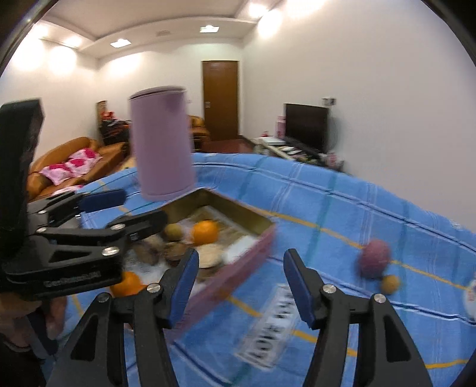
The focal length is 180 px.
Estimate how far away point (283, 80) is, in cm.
208.0
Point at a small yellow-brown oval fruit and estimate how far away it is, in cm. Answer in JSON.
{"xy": [386, 285], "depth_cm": 15.5}
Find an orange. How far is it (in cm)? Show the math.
Position in the image: (205, 230)
Opposite edges: (191, 234), (218, 230)
Size in pixels = sqrt((218 - 191)^2 + (234 - 230)^2) = 27 px
Actual size ≈ 3.6 cm
Distance from the camera = focal length * actual size / size in pixels = 180 * 3.6 / 27 = 24.0 cm
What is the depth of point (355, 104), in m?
1.142
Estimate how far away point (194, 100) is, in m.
3.625
